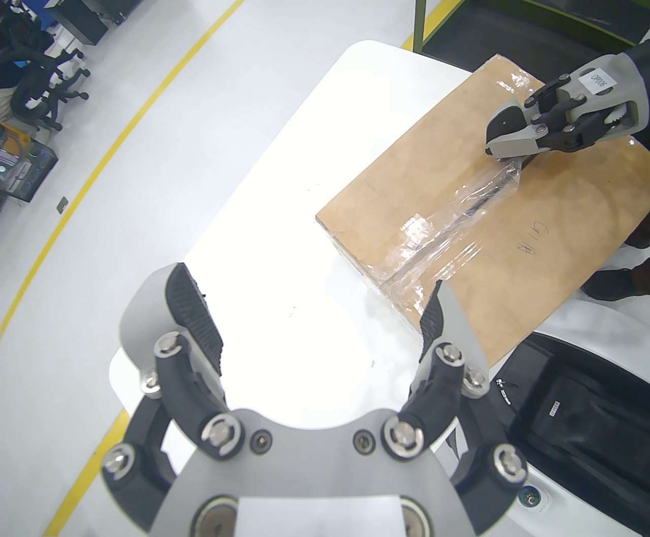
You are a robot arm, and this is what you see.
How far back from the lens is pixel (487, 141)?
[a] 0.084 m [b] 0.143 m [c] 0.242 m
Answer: c
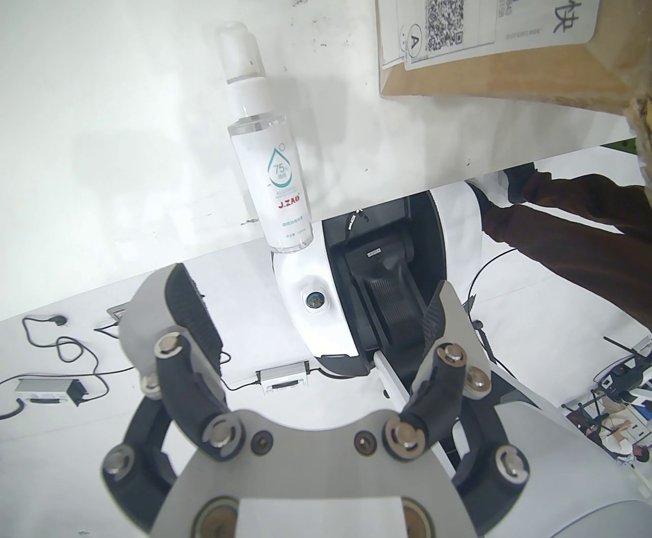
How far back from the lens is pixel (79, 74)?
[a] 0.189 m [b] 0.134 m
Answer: b
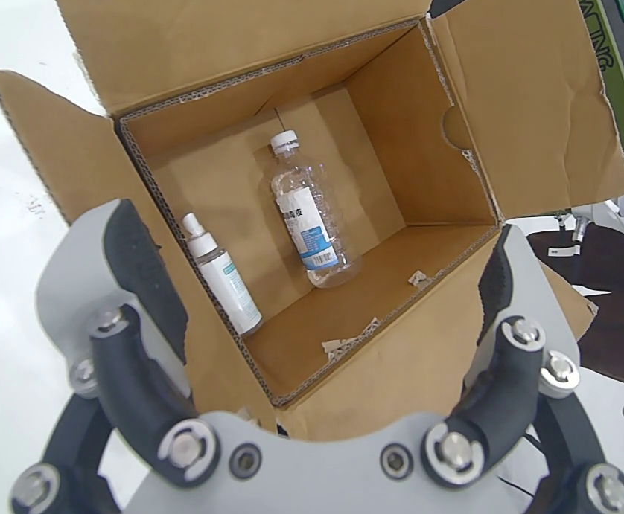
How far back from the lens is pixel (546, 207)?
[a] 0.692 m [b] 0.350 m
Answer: b
